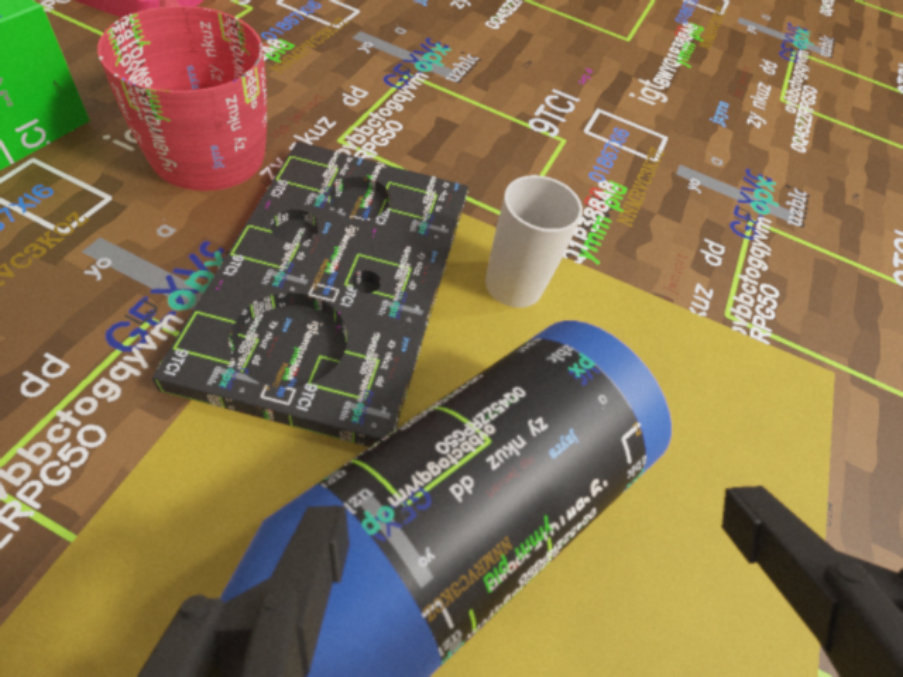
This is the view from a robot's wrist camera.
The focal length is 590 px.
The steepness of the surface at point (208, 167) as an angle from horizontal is 82°.
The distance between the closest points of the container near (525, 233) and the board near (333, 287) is 0.020 meters.
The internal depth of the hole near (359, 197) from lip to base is 0.007 meters.
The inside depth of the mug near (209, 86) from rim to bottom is 0.056 meters.
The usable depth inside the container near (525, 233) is 0.051 meters.
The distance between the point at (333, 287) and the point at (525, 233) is 0.090 meters.
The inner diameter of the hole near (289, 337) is 0.049 meters.
